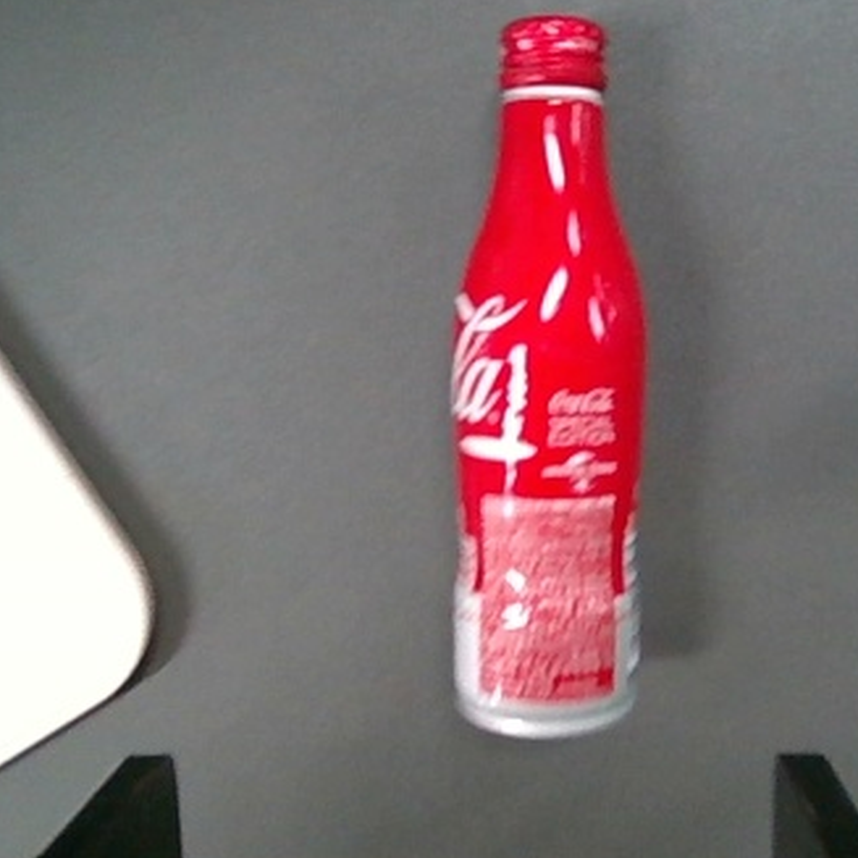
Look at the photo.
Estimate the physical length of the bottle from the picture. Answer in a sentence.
Lengthwise, the bottle comes in at around 185 mm.

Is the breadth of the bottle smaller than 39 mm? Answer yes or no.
no

